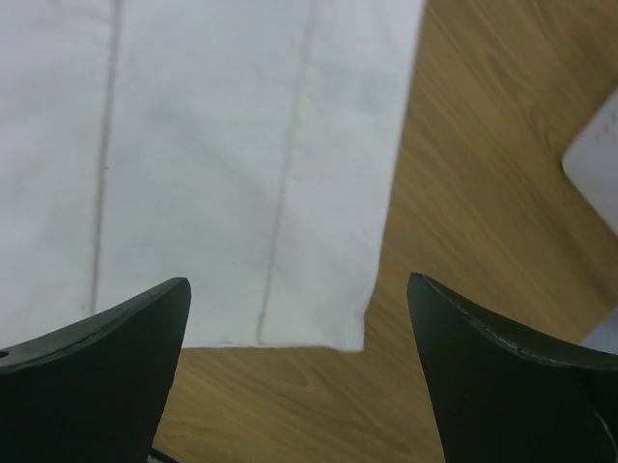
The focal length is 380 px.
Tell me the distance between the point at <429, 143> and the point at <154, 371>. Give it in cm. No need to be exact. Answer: about 25 cm
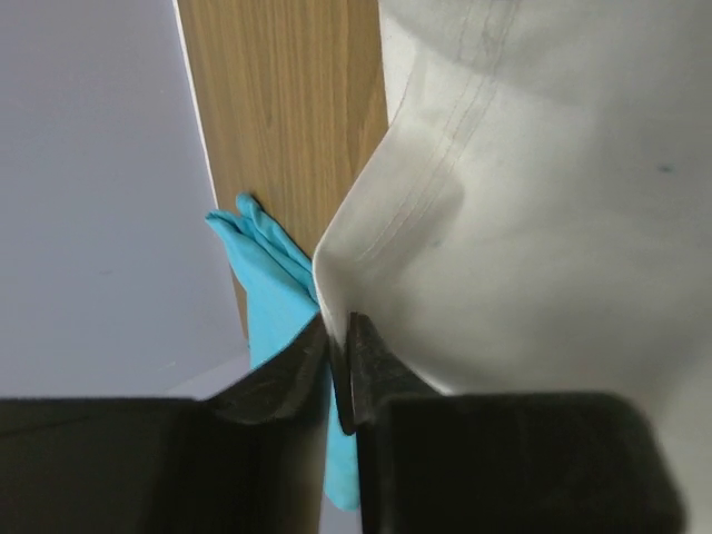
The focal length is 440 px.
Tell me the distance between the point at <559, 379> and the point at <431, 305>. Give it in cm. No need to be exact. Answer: about 5 cm
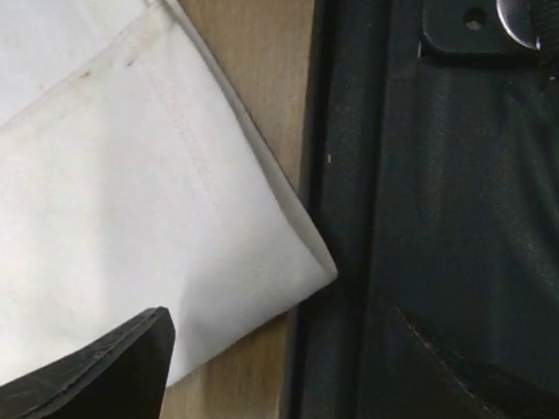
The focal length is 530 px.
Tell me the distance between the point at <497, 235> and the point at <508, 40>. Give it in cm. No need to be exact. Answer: about 5 cm
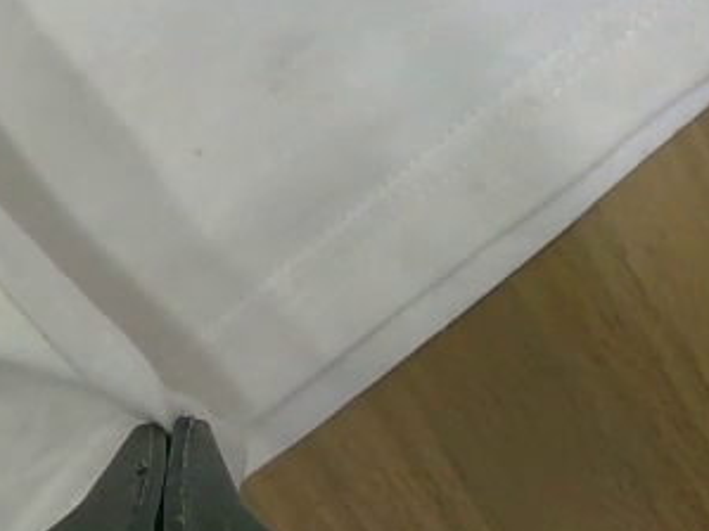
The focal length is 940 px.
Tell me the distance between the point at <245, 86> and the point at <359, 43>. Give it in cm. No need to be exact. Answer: about 2 cm
